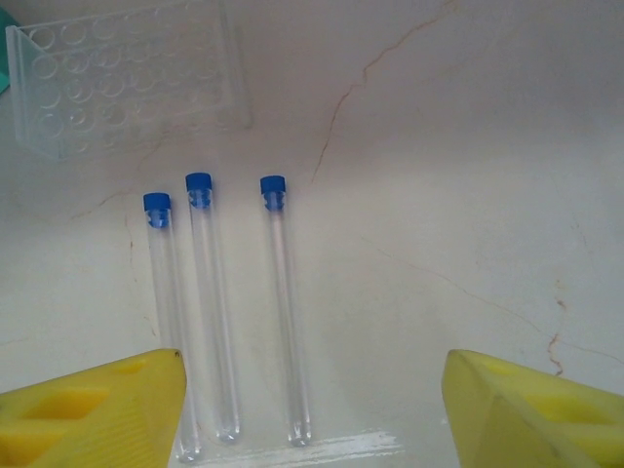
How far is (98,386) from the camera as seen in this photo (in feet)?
0.235

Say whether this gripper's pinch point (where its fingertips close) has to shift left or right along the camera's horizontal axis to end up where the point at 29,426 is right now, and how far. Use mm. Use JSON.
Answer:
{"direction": "left", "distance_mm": 46}

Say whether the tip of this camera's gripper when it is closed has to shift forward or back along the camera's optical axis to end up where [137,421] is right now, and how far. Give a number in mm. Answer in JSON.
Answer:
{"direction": "back", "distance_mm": 22}

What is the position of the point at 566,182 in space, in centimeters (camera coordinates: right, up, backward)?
(16.5, 3.3, -24.3)

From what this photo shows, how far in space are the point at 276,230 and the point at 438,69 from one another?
0.153 meters

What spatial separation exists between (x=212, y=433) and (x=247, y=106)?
207 mm

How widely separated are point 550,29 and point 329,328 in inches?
9.80

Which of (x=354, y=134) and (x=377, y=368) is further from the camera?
(x=354, y=134)

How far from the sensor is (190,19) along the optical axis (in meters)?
0.265

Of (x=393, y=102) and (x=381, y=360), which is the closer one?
(x=381, y=360)

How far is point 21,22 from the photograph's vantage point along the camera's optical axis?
0.873 feet

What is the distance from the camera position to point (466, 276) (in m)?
0.237

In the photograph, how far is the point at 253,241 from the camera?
0.243 m

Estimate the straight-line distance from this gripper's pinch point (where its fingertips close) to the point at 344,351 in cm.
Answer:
14.5

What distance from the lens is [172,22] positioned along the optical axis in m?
0.265

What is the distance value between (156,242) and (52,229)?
0.229ft

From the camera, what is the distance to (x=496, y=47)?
25.7 centimetres

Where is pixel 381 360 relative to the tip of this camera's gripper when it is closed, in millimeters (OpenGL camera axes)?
(42, -43, -138)

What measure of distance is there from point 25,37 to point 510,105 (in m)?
0.320

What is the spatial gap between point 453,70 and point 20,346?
33.1 cm

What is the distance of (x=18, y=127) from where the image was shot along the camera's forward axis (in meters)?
0.249

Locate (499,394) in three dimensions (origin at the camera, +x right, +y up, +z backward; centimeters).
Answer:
(3.4, -2.9, -6.9)

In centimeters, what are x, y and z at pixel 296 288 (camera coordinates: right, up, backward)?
(-0.8, -3.4, -23.9)

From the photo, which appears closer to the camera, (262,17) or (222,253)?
(222,253)

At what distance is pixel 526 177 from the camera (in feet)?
0.802
